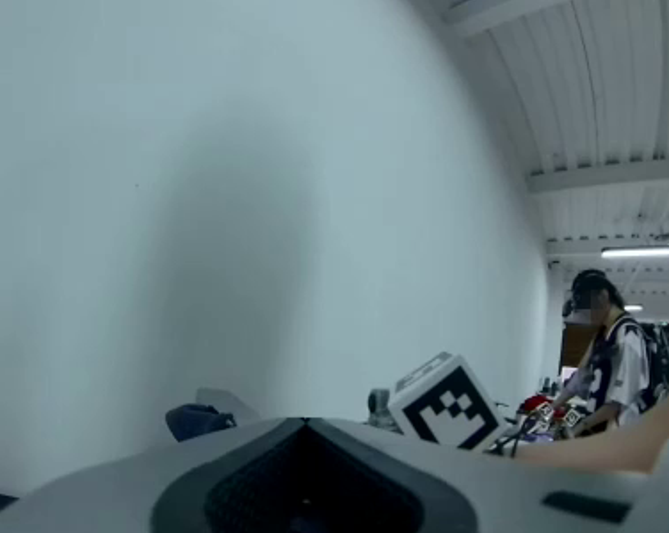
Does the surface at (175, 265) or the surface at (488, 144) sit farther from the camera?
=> the surface at (488, 144)
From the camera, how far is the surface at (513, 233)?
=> around 1506 mm
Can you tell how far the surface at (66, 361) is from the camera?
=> around 189 mm
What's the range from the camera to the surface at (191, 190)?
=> around 300 mm
